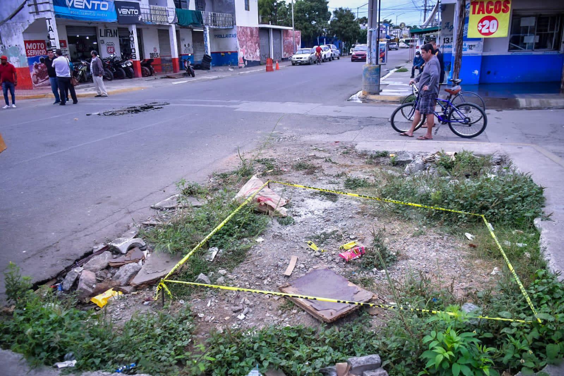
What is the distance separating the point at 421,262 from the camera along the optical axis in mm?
4172

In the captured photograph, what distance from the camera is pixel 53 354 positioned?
2.90 m

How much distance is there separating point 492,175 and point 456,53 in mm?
11263

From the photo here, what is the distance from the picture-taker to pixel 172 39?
100ft

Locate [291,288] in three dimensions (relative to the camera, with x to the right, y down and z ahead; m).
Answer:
(0.08, 0.89, 3.81)

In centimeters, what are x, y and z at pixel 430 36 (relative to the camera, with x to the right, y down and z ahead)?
(1126, -1149, 3269)

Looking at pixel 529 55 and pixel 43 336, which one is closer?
pixel 43 336

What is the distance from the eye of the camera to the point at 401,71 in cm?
2928

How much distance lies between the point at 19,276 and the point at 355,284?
286cm

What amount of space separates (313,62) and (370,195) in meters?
37.8

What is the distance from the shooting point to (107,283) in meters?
4.08

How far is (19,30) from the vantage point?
2091 cm

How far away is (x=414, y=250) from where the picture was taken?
14.5 ft

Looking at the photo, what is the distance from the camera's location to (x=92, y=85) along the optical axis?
22.5 meters

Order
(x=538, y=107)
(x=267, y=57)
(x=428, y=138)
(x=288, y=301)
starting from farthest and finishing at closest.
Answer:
(x=267, y=57), (x=538, y=107), (x=428, y=138), (x=288, y=301)

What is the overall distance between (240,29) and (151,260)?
125ft

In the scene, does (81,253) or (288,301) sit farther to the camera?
(81,253)

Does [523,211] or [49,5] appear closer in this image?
[523,211]

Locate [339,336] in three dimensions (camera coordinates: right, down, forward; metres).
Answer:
(0.41, 1.07, 3.11)

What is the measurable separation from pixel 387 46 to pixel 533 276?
102 ft

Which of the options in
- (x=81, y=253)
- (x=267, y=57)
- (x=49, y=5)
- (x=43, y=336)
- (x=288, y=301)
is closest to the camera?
(x=43, y=336)

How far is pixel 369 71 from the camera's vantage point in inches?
665

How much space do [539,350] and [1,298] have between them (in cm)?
419
